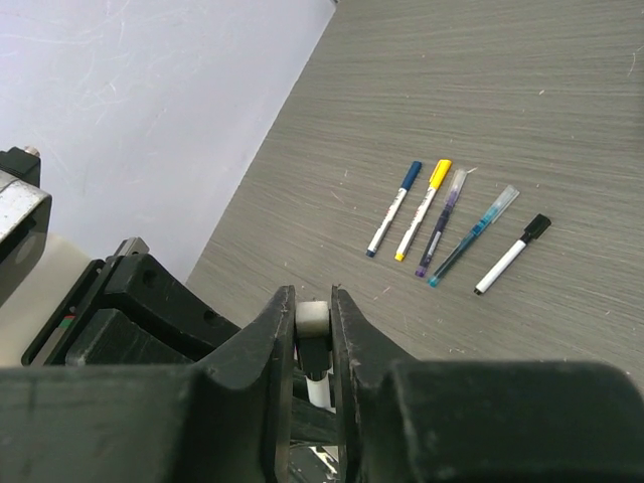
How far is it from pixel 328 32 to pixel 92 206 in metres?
0.55

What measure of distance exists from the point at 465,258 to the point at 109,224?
1.904 ft

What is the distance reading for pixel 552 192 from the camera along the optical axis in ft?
1.35

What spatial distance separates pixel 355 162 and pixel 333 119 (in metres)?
0.12

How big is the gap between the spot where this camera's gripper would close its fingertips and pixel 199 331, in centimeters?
7.4

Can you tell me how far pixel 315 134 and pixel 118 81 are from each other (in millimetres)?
328

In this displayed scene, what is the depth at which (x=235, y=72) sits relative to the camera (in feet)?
2.44

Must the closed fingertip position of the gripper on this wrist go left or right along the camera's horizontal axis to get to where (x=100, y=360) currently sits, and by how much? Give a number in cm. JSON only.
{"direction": "left", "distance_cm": 8.5}

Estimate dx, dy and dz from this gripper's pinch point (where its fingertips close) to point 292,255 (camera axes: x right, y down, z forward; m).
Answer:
(-0.035, -0.004, 0.460)

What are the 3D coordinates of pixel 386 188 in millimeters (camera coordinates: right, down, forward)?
(97, -79, 546)

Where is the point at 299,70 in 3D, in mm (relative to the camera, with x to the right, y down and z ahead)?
(-37, -370, 832)

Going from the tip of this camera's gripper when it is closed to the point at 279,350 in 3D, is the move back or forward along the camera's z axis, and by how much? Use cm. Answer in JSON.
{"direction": "back", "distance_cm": 6.2}

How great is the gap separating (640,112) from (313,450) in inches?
19.80

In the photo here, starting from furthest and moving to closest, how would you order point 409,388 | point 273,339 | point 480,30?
point 480,30
point 273,339
point 409,388

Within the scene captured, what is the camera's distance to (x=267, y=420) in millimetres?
64

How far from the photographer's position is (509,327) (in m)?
0.39

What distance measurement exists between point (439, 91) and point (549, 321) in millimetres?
346

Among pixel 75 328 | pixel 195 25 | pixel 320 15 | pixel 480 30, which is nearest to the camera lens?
pixel 75 328

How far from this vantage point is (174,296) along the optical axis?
0.639 feet

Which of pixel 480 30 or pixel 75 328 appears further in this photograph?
pixel 480 30

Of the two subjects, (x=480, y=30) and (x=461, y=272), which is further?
(x=480, y=30)

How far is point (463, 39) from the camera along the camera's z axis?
56.2cm

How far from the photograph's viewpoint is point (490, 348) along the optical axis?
0.39 meters

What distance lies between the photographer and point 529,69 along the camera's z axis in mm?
480

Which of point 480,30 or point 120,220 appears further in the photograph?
point 120,220

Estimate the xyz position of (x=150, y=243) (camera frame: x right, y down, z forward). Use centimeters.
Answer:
(-31.1, -0.6, 73.8)

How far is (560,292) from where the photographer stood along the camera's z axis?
1.229 ft
